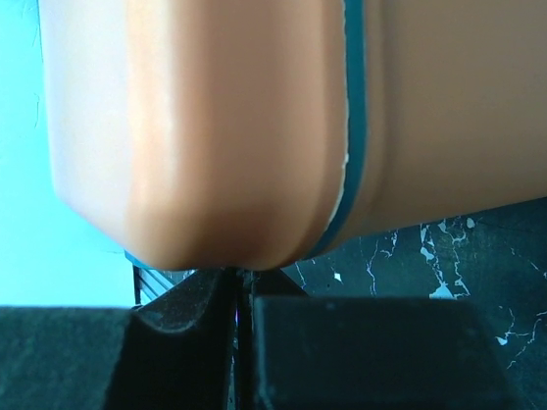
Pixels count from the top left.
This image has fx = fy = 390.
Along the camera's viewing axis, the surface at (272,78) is 64 millimeters out.
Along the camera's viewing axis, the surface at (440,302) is 35 millimeters out.
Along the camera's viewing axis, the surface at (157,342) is 41 millimeters out.
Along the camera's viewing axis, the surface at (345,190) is 73 millimeters out.
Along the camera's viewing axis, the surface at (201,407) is 66 millimeters out.
